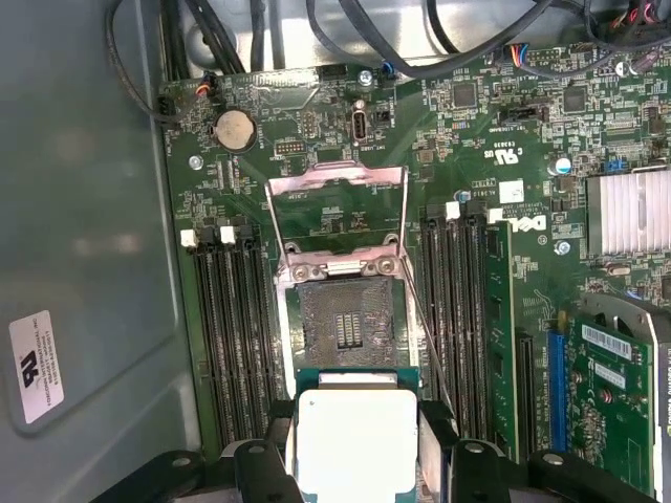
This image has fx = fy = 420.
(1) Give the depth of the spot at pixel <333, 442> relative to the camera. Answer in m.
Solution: about 0.139 m
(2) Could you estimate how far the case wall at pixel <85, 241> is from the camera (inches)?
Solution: about 5.9 in
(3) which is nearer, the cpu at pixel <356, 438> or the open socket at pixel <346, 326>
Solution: the cpu
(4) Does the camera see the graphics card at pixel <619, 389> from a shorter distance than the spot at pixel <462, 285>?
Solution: yes
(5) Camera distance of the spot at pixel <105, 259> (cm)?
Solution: about 16.3 cm
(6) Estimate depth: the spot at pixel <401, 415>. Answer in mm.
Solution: about 140 mm
